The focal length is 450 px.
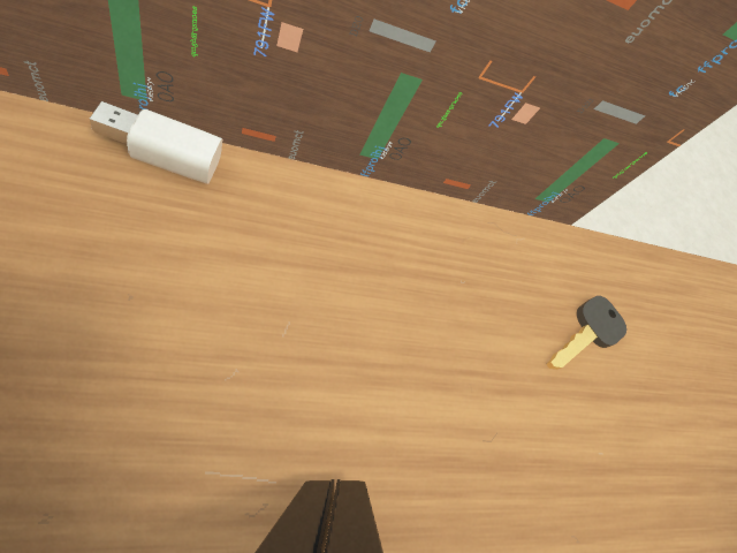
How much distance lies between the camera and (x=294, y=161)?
0.550 feet

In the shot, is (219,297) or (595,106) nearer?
(219,297)

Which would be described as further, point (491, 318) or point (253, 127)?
point (253, 127)

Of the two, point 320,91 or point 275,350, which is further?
point 320,91

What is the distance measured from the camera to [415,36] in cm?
50.2

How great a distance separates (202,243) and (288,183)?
40mm

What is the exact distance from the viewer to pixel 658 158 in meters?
0.684

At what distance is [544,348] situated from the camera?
0.561ft

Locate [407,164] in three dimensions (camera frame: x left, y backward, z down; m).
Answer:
(-0.060, -0.689, -0.174)

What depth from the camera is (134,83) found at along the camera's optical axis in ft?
1.815

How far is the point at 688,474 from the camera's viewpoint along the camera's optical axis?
16.9cm

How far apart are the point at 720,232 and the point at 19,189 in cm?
252.7

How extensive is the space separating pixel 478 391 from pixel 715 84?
641 mm

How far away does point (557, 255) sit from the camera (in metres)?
0.197

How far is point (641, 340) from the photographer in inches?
7.57

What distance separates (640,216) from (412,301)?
202.7cm

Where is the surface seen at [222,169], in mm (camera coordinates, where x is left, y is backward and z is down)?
(51, -155, -37)
